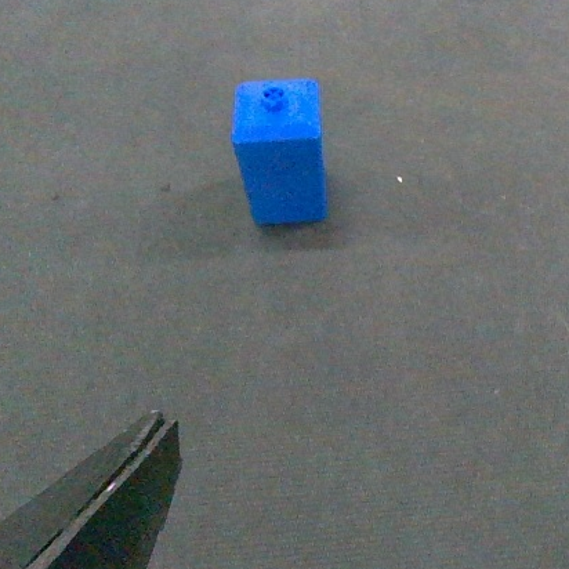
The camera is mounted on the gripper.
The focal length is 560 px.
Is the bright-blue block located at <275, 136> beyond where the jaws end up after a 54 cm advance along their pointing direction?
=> no
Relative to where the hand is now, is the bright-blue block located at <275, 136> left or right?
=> left
